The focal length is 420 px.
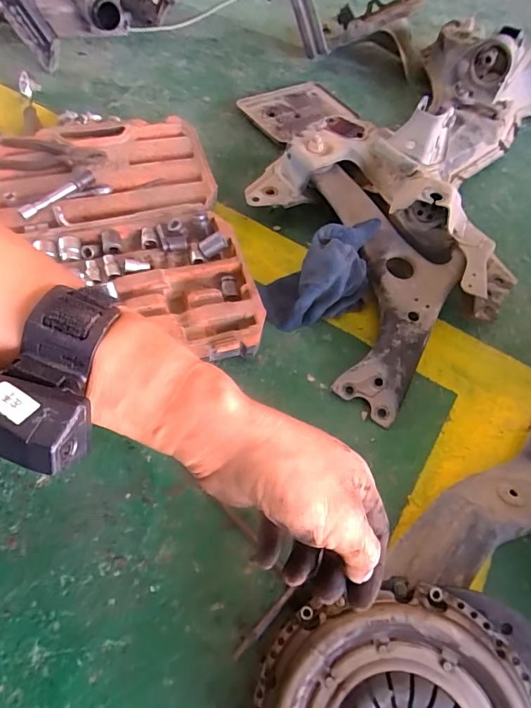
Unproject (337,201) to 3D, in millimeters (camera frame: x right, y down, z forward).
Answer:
(130, -275, 751)

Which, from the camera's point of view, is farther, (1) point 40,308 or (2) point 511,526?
(2) point 511,526

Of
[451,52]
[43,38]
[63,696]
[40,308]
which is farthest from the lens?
[451,52]

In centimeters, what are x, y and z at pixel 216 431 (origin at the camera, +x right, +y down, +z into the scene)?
(-2.4, 3.8, 20.3)

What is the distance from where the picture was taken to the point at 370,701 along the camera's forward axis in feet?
1.213

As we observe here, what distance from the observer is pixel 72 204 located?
2.379 ft

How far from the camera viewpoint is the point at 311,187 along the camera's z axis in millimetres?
776

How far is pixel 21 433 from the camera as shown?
0.585 feet

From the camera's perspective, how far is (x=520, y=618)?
1.349 ft

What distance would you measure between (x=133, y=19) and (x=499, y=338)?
1208 mm

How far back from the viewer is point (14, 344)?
21.0 cm

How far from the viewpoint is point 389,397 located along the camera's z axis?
23.65 inches

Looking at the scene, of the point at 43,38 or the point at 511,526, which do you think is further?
the point at 43,38

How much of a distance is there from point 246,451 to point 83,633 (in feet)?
1.320

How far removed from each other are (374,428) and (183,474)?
27.2 cm

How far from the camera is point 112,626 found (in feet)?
1.489

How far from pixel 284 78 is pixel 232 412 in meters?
1.150

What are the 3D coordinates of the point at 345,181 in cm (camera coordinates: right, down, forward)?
(14.7, -31.7, 76.6)

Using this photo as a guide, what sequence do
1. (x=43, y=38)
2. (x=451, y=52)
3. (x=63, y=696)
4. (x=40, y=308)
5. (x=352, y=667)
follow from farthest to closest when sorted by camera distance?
(x=451, y=52), (x=43, y=38), (x=63, y=696), (x=352, y=667), (x=40, y=308)

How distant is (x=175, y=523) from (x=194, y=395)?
370mm

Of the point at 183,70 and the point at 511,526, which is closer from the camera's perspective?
the point at 511,526

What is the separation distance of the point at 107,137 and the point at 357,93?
24.84 inches

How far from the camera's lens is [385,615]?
1.256 feet
